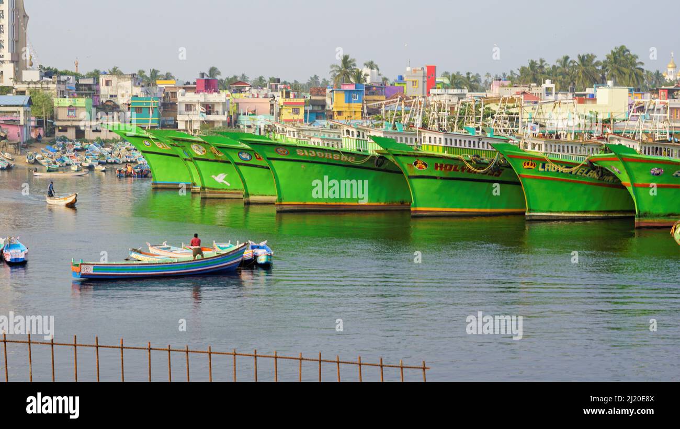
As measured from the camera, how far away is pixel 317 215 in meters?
58.7

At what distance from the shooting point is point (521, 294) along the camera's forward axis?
35219 mm

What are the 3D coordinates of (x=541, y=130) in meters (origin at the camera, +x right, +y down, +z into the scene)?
(15.59, -6.53, 75.25)

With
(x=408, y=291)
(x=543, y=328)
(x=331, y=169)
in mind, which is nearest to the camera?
(x=543, y=328)

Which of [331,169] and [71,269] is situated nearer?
[71,269]

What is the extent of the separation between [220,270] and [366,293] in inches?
268

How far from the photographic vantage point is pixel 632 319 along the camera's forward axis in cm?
3172

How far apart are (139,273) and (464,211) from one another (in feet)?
83.3

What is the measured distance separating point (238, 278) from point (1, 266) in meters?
10.7

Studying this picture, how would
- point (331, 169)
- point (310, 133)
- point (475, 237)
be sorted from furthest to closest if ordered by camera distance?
point (310, 133), point (331, 169), point (475, 237)

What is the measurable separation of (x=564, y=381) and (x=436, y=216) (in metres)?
32.1

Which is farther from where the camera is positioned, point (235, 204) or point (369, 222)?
point (235, 204)

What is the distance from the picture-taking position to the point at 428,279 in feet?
125

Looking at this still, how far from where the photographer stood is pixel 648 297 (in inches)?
1374

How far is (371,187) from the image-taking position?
60.8 meters

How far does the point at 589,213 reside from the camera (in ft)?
182

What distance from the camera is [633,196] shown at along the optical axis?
5094 centimetres

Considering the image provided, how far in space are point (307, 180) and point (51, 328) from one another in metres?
30.6

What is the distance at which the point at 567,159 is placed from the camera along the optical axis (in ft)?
177

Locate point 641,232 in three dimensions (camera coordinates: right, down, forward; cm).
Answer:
(1566, 92, 5041)

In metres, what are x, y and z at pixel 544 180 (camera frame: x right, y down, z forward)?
(11.40, -1.89, 54.06)

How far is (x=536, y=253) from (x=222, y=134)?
32333mm
